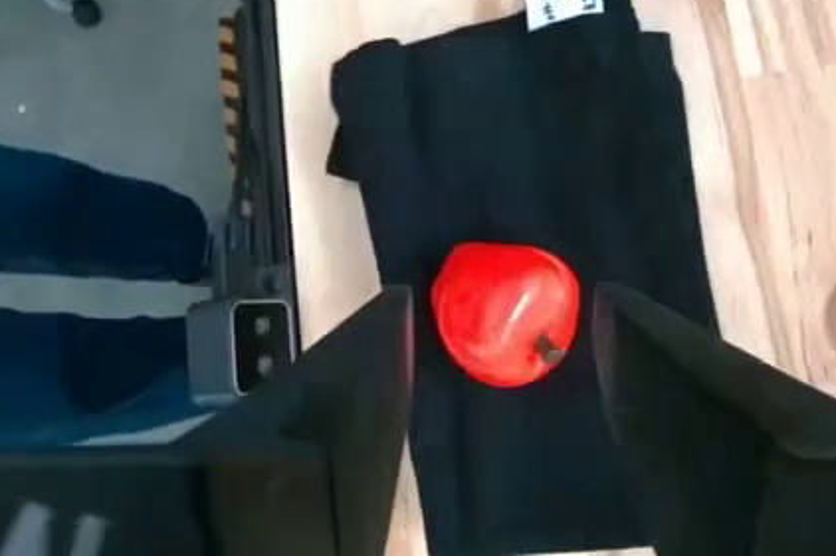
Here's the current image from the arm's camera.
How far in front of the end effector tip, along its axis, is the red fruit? roughly 4.6 in
